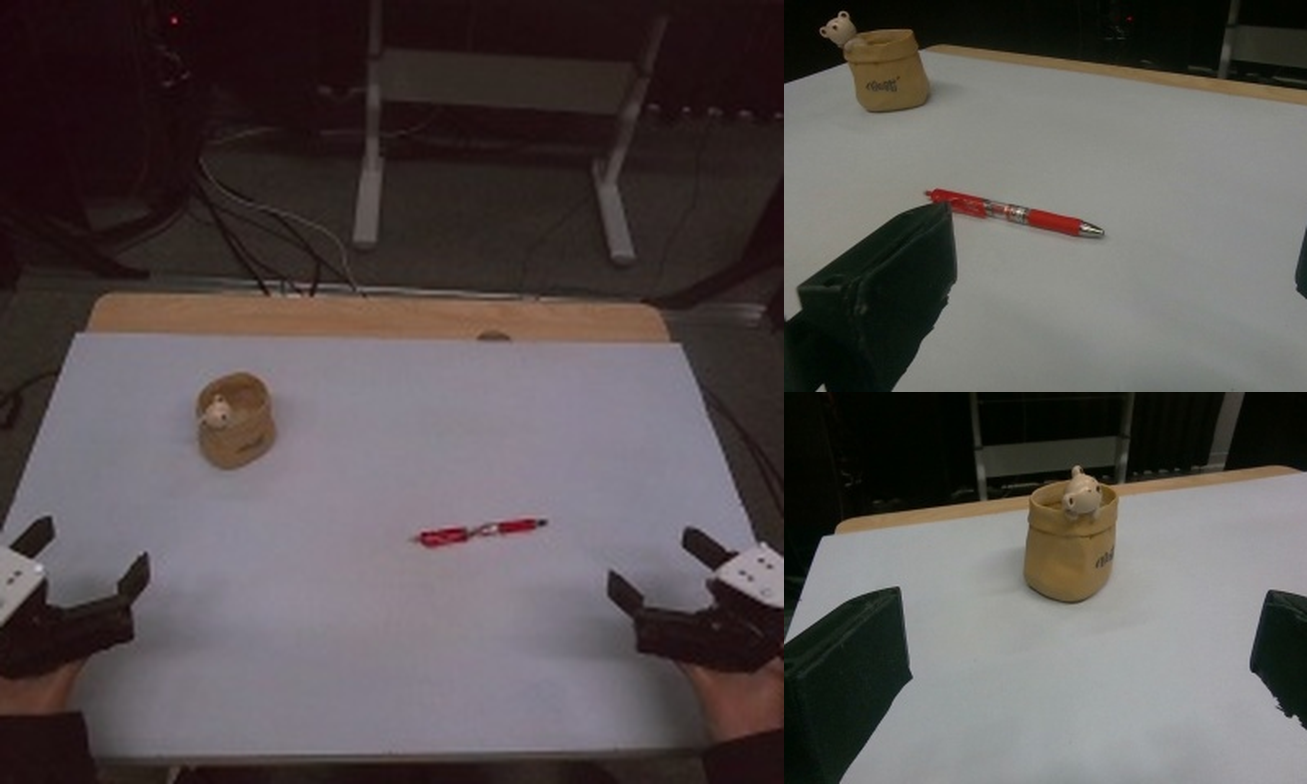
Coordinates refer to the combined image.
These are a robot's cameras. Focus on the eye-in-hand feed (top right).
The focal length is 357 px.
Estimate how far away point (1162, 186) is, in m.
0.280
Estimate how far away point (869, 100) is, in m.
0.408
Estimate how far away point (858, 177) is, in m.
0.313
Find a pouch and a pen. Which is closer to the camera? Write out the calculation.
Pouch: at (889, 69), depth: about 39.6 cm
Pen: at (1013, 214), depth: about 25.2 cm
Comparison: 25.2 < 39.6
Closer to the camera: pen
